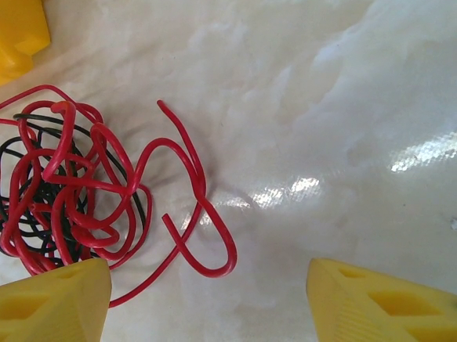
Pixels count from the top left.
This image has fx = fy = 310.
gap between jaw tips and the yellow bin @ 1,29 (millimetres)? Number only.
128

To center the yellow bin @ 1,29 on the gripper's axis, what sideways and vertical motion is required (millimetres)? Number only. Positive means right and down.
(-86, -65)

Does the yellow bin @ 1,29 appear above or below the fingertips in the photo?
above

